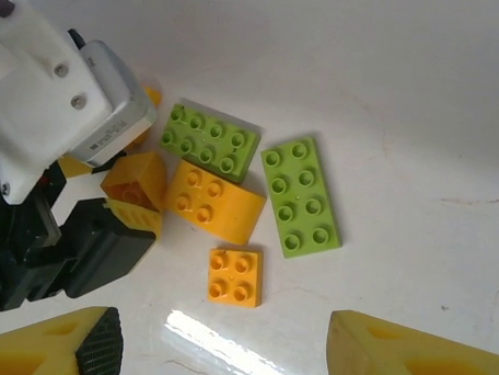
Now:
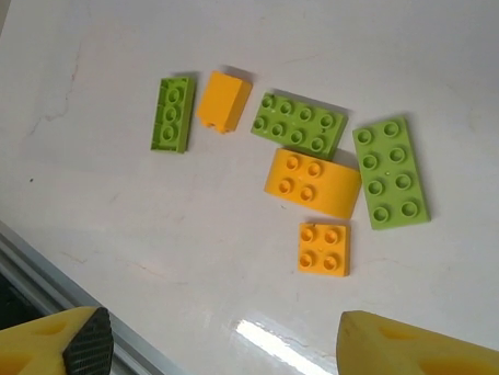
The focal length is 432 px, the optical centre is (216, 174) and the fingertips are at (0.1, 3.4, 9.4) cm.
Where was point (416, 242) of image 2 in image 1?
[327, 271]
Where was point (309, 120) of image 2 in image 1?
[219, 137]
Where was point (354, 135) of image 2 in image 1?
[262, 156]
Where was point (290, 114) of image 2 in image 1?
[200, 129]
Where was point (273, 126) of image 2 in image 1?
[181, 142]
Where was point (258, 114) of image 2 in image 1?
[167, 127]
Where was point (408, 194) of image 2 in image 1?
[319, 220]
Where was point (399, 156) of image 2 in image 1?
[309, 179]
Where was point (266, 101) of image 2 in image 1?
[175, 113]
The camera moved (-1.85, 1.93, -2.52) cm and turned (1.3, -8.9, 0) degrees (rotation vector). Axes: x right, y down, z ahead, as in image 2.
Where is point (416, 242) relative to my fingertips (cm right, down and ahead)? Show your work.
Match in image 1: (327, 271)
Lens distortion: small
Corrected for the turn = (327, 271) rotated by (-1.3, 8.9, 0) degrees = (403, 287)
Parallax in y = 287 - 242 = 45 px
Pixels from centre = 287 - 174 = 113 px
Depth = (focal length · move down - pixels from centre · move ahead) / parallax = (432 · 1.93 - 113 · (-2.52)) / 45 = (833.76 - (-284.76)) / 45 = 1118.52 / 45 = 24.9 cm
Right of the camera = (x - centre x) · depth / focal length = (416 - 216) · 24.9 / 432 = 11.5 cm
Down from the camera = (y - centre y) · depth / focal length = (242 - 174) · 24.9 / 432 = 3.9 cm
Offset = (right, down, depth) - fingertips = (11.5, 3.9, 24.9) - (0.1, 3.4, 9.4) = (11.4, 0.5, 15.5) cm
Between the fingers? no
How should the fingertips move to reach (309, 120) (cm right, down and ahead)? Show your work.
Match in image 1: (219, 137)
Lens distortion: small
Corrected for the turn = (219, 137) rotated by (-1.3, 8.9, 0) degrees = (287, 146)
Parallax in y = 146 - 120 = 26 px
Pixels from centre = 146 - 174 = -28 px
Depth = (focal length · move down - pixels from centre · move ahead) / parallax = (432 · 1.93 - (-28) · (-2.52)) / 26 = (833.76 - 70.56) / 26 = 763.2 / 26 = 29.4 cm
Right of the camera = (x - centre x) · depth / focal length = (309 - 216) · 29.4 / 432 = 6.3 cm
Down from the camera = (y - centre y) · depth / focal length = (120 - 174) · 29.4 / 432 = -3.7 cm
Offset = (right, down, depth) - fingertips = (6.3, -3.7, 29.4) - (0.1, 3.4, 9.4) = (6.2, -7.1, 20.0) cm
Between the fingers? no
